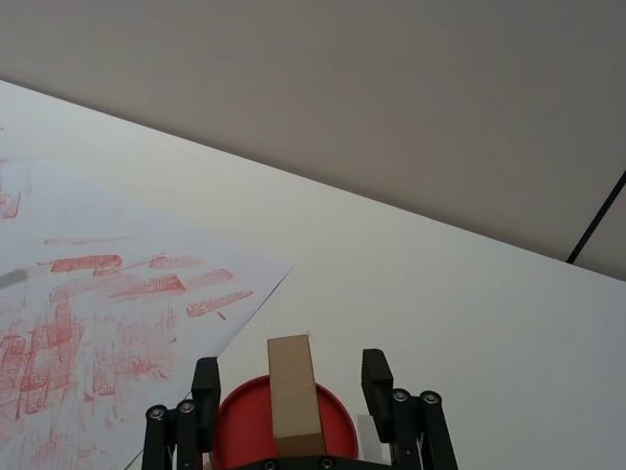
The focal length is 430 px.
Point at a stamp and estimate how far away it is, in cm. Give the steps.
Location: (294, 394)
Opposite edges: (271, 400), (316, 393)
Size in pixels = sqrt((316 - 271)^2 + (400 - 393)^2) = 46 px
Real size: about 1.5 cm
Depth = focal length * real size / size in pixels = 430 * 1.5 / 46 = 14.0 cm
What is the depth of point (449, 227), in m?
0.34
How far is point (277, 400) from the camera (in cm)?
14.2
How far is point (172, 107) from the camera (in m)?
0.42
